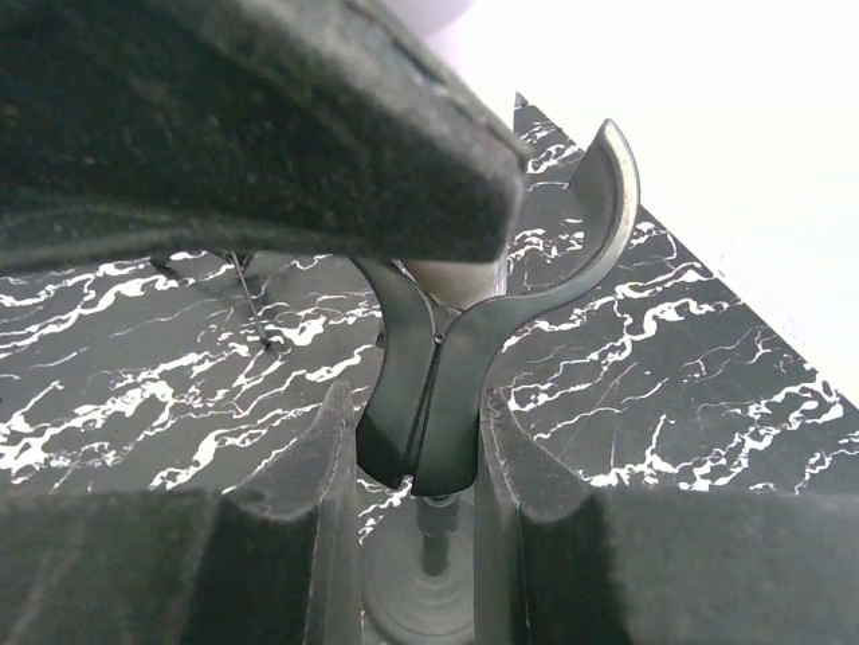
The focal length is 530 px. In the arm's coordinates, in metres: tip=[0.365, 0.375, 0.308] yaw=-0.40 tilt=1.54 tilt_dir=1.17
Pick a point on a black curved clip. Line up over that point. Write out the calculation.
Black curved clip: at (419, 419)
Where the gripper would land: (424, 397)
Gap right in the image ≈ 0.000 m
Gap up in the image ≈ -0.020 m
Image right, in the arm's axes = (cos(yaw), sin(yaw)) = (cos(-0.40), sin(-0.40)) = (0.921, -0.389)
Image up, in the arm's axes = (-sin(yaw), cos(yaw)) = (0.389, 0.921)
Move = gap right × image right + gap up × image up = 0.000 × (0.921, -0.389) + (-0.020) × (0.389, 0.921) = (-0.008, -0.018) m
New position = tip + move = (0.365, 0.375) + (-0.008, -0.018) = (0.357, 0.357) m
Length of the move = √((-0.008)² + (-0.018)²) = 0.01970 m
Already lined up (within 0.02 m)? 0.01970 < 0.02, so yes
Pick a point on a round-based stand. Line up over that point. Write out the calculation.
Round-based stand: at (419, 554)
Where the gripper would land: (424, 397)
Gap right in the image ≈ -0.010 m
Gap up in the image ≈ 0.036 m (measured parallel to the ground, though from here the point appears below the landing spot)
Image right, in the arm's axes = (cos(yaw), sin(yaw)) = (cos(-0.40), sin(-0.40)) = (0.921, -0.389)
Image up, in the arm's axes = (-sin(yaw), cos(yaw)) = (0.389, 0.921)
Move = gap right × image right + gap up × image up = -0.010 × (0.921, -0.389) + 0.036 × (0.389, 0.921) = (0.005, 0.037) m
New position = tip + move = (0.365, 0.375) + (0.005, 0.037) = (0.370, 0.412) m
Length of the move = √(0.005² + 0.037²) = 0.037 m
Already lined up (within 0.02 m)? 0.037 ≥ 0.02, so no
